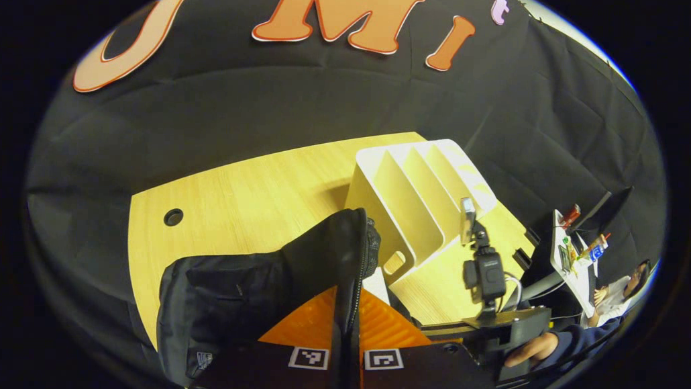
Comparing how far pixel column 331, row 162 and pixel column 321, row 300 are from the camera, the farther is pixel column 331, row 162.
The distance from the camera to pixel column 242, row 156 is 56.9 cm.
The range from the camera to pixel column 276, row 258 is 35.2 cm.
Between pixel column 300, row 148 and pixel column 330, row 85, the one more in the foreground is pixel column 330, row 85.
